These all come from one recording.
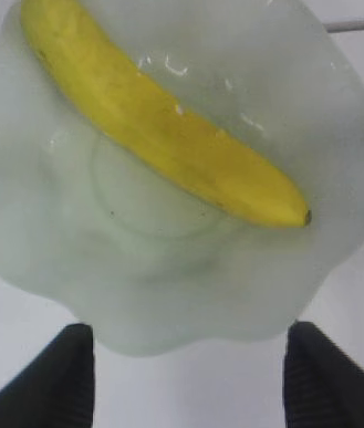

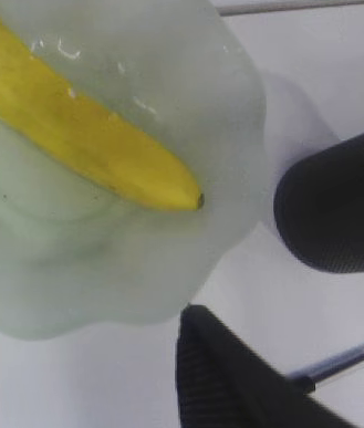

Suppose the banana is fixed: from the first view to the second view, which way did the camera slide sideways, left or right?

right

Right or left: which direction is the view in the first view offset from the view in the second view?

left

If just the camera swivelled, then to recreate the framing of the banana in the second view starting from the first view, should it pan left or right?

right

